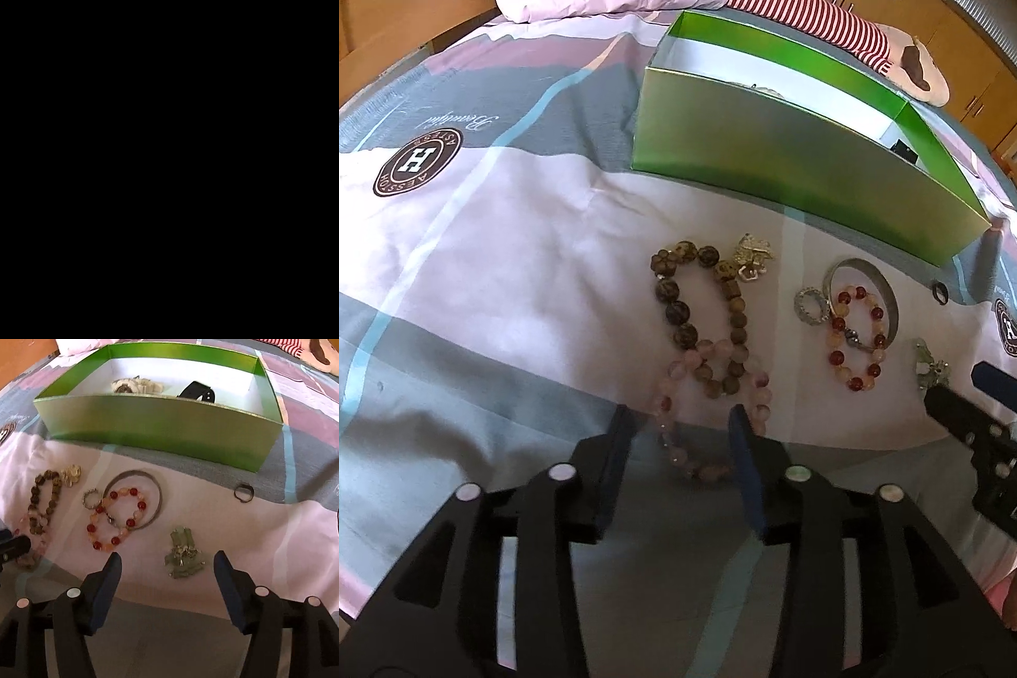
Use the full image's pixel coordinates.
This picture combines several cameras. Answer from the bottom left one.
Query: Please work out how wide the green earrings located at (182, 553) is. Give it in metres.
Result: Something like 0.028 m.
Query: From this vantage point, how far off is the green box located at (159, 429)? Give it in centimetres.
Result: Around 17.3 cm.
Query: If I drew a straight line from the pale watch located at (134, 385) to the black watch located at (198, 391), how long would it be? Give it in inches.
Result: They're about 4.0 in apart.
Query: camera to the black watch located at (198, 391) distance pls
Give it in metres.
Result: About 0.167 m from the camera.
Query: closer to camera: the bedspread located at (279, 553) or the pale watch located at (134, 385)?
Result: Going with the bedspread.
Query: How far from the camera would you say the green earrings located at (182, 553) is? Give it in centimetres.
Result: 15.4 cm from the camera.
